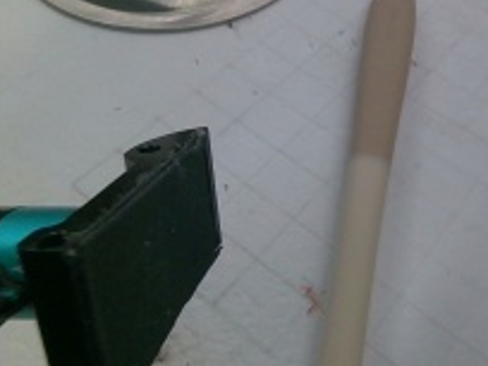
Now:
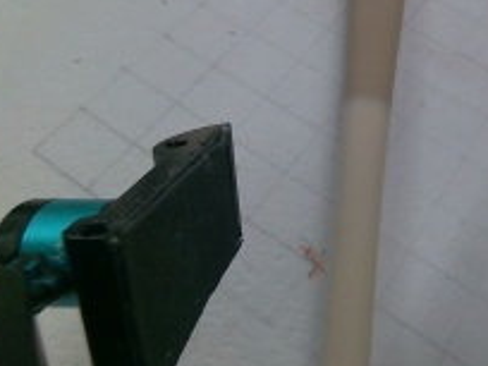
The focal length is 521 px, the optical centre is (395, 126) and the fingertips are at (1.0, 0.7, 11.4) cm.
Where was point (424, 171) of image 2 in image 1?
[417, 224]
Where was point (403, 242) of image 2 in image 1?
[394, 288]
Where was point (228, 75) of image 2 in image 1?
[248, 129]
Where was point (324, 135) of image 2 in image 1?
[330, 187]
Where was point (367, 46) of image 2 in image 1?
[372, 110]
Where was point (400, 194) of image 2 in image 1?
[394, 244]
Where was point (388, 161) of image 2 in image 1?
[386, 213]
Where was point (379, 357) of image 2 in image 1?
out of view
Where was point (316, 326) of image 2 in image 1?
[312, 358]
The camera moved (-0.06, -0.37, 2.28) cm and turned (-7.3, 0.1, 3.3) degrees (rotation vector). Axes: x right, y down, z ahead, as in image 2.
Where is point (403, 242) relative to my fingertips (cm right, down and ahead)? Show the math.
Match in image 1: (394, 288)
Lens distortion: small
Without the rotation = (394, 288) rotated by (7.3, -0.1, -3.3) degrees = (400, 217)
Shift in y = 217 - 242 = -25 px
Pixels from centre = 217 - 126 = 91 px
Depth = (focal length × move down - pixels from centre × move ahead) / shift = (521 × (-0.37) - 91 × 2.28) / (-25) = (-192.77 - 207.48) / (-25) = -400.25 / (-25) = 16.0 cm
Right of the camera = (x - centre x) × depth / focal length = (403 - 395) × 16.0 / 521 = 0.2 cm
Down from the camera = (y - centre y) × depth / focal length = (242 - 126) × 16.0 / 521 = 3.6 cm
Offset = (right, down, depth) - fingertips = (0.2, 3.6, 16.0) - (1.0, 0.7, 11.4) = (-0.8, 2.9, 4.6) cm
Between the fingers? no
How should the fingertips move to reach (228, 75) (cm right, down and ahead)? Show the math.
Match in image 1: (248, 129)
Lens distortion: small
Without the rotation = (248, 129) rotated by (7.3, -0.1, -3.3) degrees = (245, 71)
Shift in x = 245 - 228 = 17 px
Pixels from centre = 245 - 395 = -150 px
Depth = (focal length × move right - pixels from centre × move ahead) / shift = (521 × (-0.06) - (-150) × 2.28) / 17 = (-31.26 - (-342)) / 17 = 310.74 / 17 = 18.3 cm
Right of the camera = (x - centre x) × depth / focal length = (228 - 395) × 18.3 / 521 = -5.9 cm
Down from the camera = (y - centre y) × depth / focal length = (75 - 126) × 18.3 / 521 = -1.8 cm
Offset = (right, down, depth) - fingertips = (-5.9, -1.8, 18.3) - (1.0, 0.7, 11.4) = (-6.9, -2.5, 6.9) cm
Between the fingers? no
